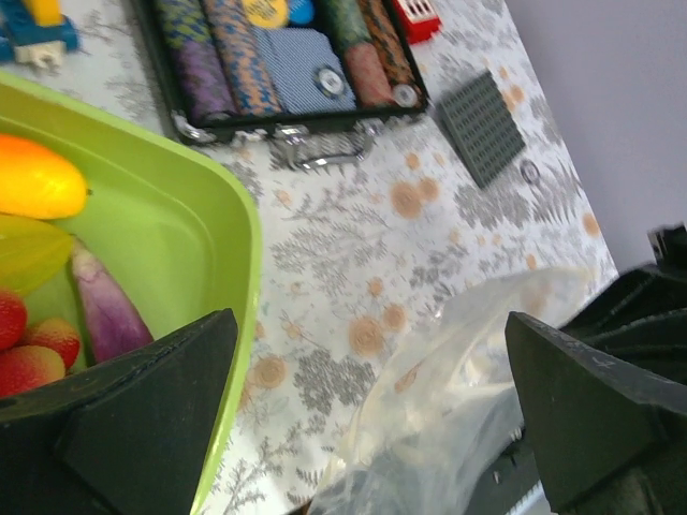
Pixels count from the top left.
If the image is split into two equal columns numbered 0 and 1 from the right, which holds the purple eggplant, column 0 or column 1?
column 1
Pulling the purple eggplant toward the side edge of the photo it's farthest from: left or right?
right
